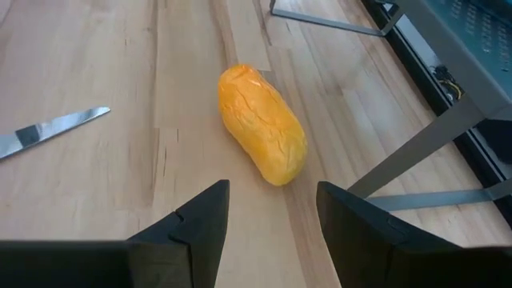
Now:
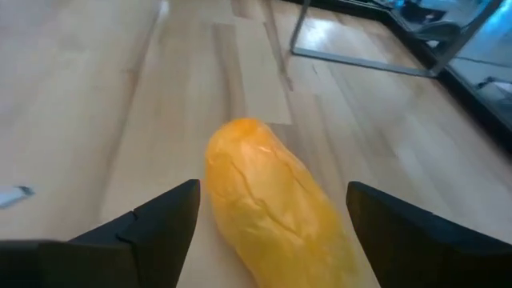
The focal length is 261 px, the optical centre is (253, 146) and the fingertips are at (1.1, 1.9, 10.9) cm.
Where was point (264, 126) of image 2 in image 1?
[254, 69]
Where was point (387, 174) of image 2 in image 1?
[336, 107]
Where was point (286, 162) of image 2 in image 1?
[268, 89]
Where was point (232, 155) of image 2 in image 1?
[236, 85]
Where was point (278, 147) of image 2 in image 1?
[263, 81]
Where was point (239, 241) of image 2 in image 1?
[241, 133]
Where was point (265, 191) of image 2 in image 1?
[256, 104]
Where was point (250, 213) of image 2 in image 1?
[248, 116]
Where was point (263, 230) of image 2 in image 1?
[256, 125]
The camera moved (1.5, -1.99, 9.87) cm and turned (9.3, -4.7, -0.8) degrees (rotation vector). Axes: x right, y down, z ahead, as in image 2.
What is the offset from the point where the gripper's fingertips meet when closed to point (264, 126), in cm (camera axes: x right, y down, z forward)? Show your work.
Match in image 1: (254, 69)
Lens distortion: small
Corrected for the turn = (254, 69) rotated by (-9.3, 4.7, 0.8) degrees = (276, 113)
Shift in y = 113 − 126 = -13 px
Pixels from centre = 113 − 146 = -33 px
Depth = (focal length × move down − pixels from centre × move ahead) / shift = (261 × (-1.99) − (-33) × 9.87) / (-13) = (-519.39 − (-325.71)) / (-13) = -193.68 / (-13) = 14.9 cm
Right of the camera = (x − centre x) × depth / focal length = (264 − 253) × 14.9 / 261 = 0.6 cm
Down from the camera = (y − centre y) × depth / focal length = (126 − 146) × 14.9 / 261 = -1.1 cm
From the fingertips = (right, down, depth) − fingertips = (0.6, -1.1, 14.9) − (1.1, 1.9, 10.9) = (-0.5, -3.0, 4.0) cm
If I closed now, would that point be between the fingertips? no
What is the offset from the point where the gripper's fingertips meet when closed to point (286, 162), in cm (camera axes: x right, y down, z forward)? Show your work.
Match in image 1: (268, 89)
Lens distortion: small
Corrected for the turn = (268, 89) rotated by (-9.3, 4.7, 0.8) degrees = (290, 132)
Shift in y = 132 − 162 = -30 px
Pixels from centre = 132 − 146 = -14 px
Depth = (focal length × move down − pixels from centre × move ahead) / shift = (261 × (-1.99) − (-14) × 9.87) / (-30) = (-519.39 − (-138.18)) / (-30) = -381.21 / (-30) = 12.7 cm
Right of the camera = (x − centre x) × depth / focal length = (286 − 253) × 12.7 / 261 = 1.6 cm
Down from the camera = (y − centre y) × depth / focal length = (162 − 146) × 12.7 / 261 = 0.8 cm
From the fingertips = (right, down, depth) − fingertips = (1.6, 0.8, 12.7) − (1.1, 1.9, 10.9) = (0.5, -1.1, 1.8) cm
If I closed now, would that point be between the fingertips? no
